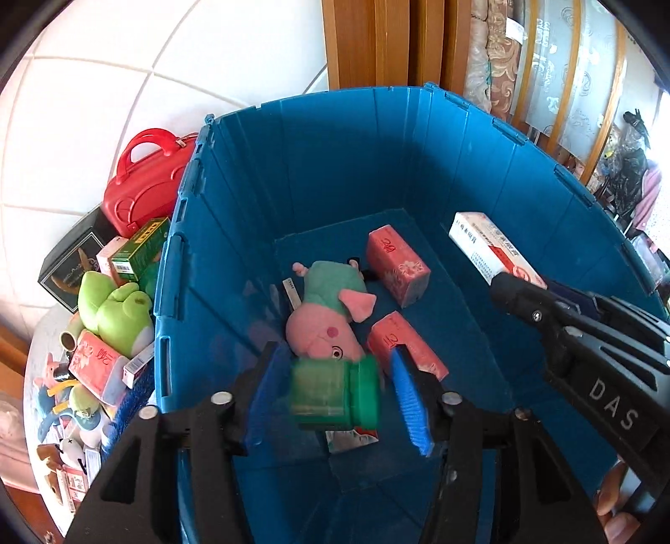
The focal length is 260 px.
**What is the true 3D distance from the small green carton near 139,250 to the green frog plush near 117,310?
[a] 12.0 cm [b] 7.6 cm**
a

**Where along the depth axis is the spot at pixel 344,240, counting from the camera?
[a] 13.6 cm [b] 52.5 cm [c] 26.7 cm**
b

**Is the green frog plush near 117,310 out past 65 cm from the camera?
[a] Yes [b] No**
b

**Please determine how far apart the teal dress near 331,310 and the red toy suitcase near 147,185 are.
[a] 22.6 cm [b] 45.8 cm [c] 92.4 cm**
b

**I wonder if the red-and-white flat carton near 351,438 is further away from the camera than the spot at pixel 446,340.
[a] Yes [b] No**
b

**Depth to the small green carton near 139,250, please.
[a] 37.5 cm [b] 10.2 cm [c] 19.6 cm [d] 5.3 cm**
a

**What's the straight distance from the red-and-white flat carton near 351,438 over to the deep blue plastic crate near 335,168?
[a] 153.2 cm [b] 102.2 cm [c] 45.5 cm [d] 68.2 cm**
c

